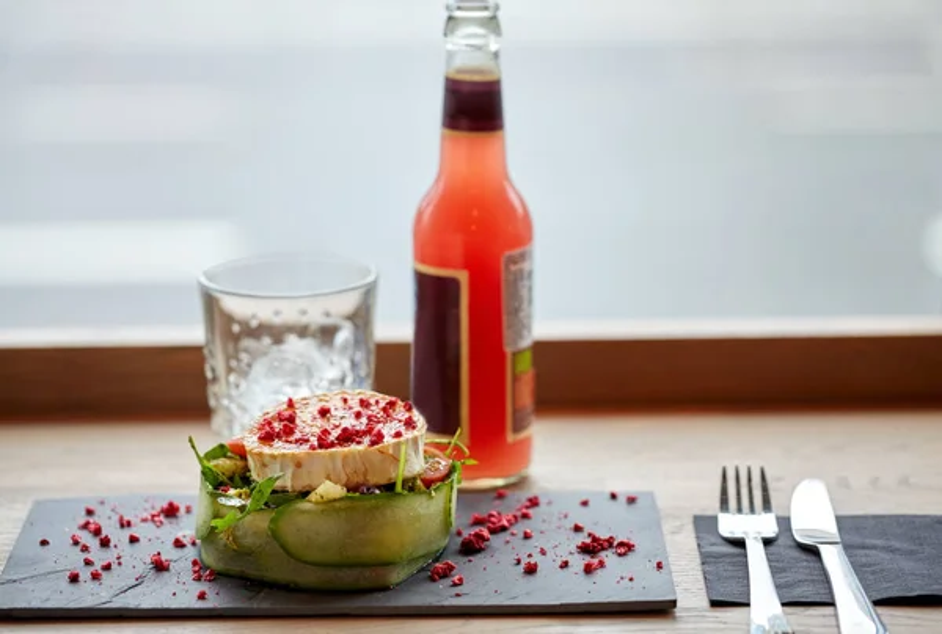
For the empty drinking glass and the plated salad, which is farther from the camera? empty drinking glass
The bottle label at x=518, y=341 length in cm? 9.1
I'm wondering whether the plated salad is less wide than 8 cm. No
